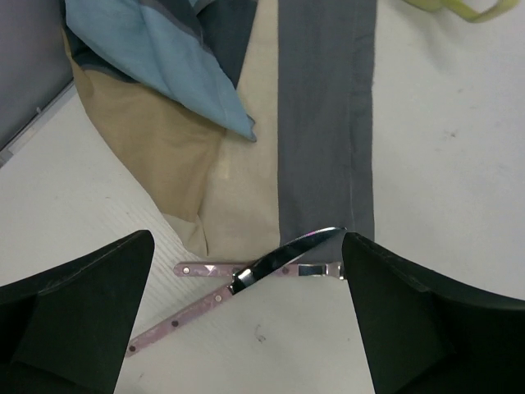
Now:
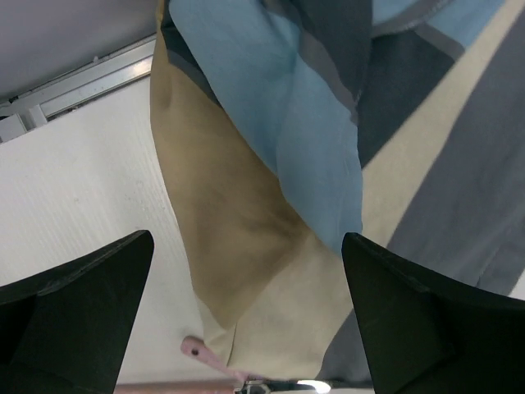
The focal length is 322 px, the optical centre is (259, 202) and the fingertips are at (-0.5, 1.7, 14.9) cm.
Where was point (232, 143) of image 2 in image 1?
[142, 97]
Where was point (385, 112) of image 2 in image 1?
[231, 46]
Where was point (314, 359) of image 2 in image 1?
[272, 230]
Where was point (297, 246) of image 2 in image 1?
[213, 145]
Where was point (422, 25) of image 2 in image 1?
out of view
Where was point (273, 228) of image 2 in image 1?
[192, 141]
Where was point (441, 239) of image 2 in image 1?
[309, 106]
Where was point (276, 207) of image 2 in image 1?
[188, 127]
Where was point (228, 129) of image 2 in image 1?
[136, 90]
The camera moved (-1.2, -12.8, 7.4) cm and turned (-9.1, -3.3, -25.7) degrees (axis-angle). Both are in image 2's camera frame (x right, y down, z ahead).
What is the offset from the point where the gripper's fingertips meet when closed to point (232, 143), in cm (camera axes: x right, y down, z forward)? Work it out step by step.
In image 1: (142, 97)
Lens distortion: small
Without the rotation = (142, 97) rotated by (9.1, 3.3, 25.7) degrees = (226, 0)
Parallax in y = 0 - 143 = -143 px
Pixels from centre = 0 - 202 = -202 px
Depth = (focal length × move down - pixels from centre × move ahead) / parallax = (322 × (-12.8) - (-202) × 7.4) / (-143) = (-4121.6 - (-1494.8)) / (-143) = -2626.8 / (-143) = 18.4 cm
Right of the camera = (x - centre x) × depth / focal length = (232 - 259) × 18.4 / 322 = -1.5 cm
Down from the camera = (y - centre y) × depth / focal length = (143 - 202) × 18.4 / 322 = -3.4 cm
From the fingertips = (right, down, depth) - fingertips = (-1.5, -3.4, 18.4) - (-0.5, 1.7, 14.9) = (-1.0, -5.1, 3.5) cm
Would the fingertips close on that exact spot? no
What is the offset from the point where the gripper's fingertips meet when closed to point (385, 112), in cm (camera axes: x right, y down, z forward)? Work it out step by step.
In image 1: (231, 46)
Lens distortion: small
Without the rotation = (231, 46) rotated by (9.1, 3.3, 25.7) degrees = (337, -14)
Parallax in y = -14 - 112 = -126 px
Pixels from centre = -14 - 202 = -216 px
Depth = (focal length × move down - pixels from centre × move ahead) / parallax = (322 × (-12.8) - (-216) × 7.4) / (-126) = (-4121.6 - (-1598.4)) / (-126) = -2523.2 / (-126) = 20.0 cm
Right of the camera = (x - centre x) × depth / focal length = (385 - 259) × 20.0 / 322 = 7.8 cm
Down from the camera = (y - centre y) × depth / focal length = (112 - 202) × 20.0 / 322 = -5.6 cm
From the fingertips = (right, down, depth) - fingertips = (7.8, -5.6, 20.0) - (-0.5, 1.7, 14.9) = (8.3, -7.3, 5.1) cm
Would the fingertips close on that exact spot? no
